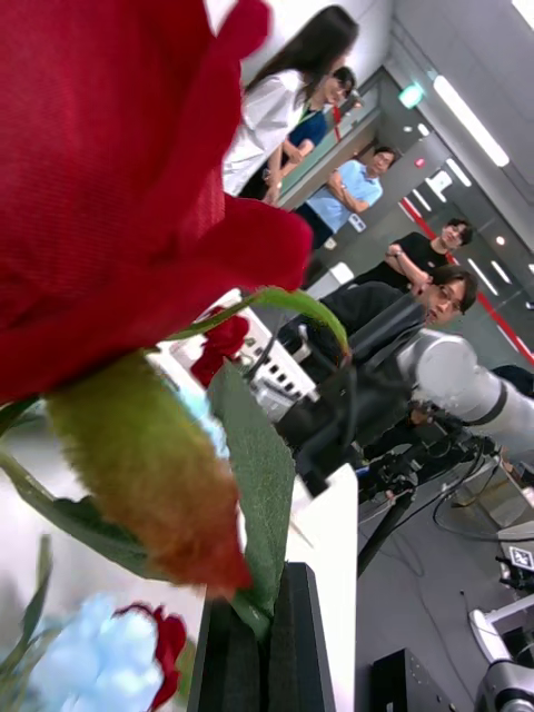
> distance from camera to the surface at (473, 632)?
10.1 feet
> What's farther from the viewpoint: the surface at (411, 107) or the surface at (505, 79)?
the surface at (411, 107)
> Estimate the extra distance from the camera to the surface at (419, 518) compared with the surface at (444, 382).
10.9 feet
